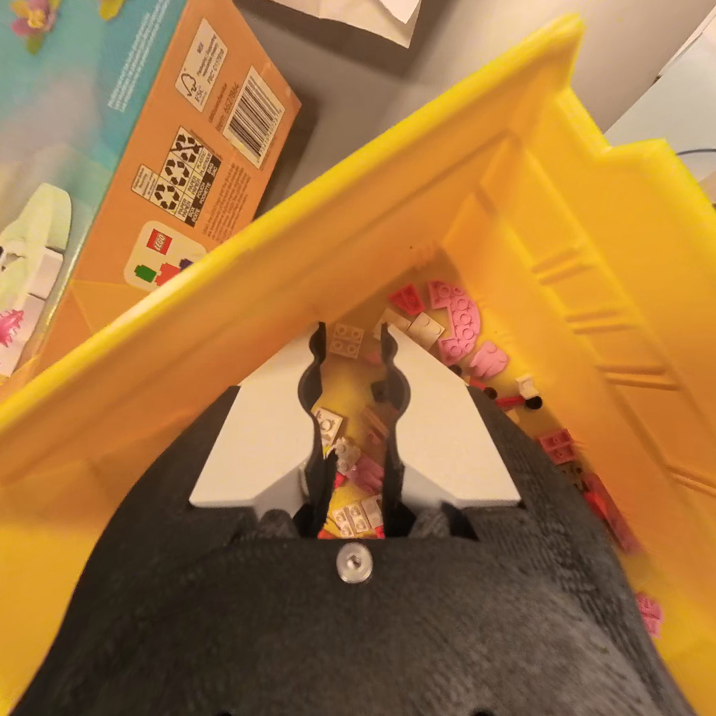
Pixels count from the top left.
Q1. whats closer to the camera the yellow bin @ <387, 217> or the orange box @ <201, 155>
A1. The yellow bin.

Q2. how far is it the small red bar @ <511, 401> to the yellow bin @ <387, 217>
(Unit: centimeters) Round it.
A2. ~12 cm.

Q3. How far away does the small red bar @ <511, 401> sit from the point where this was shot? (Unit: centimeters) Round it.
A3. ~16 cm.

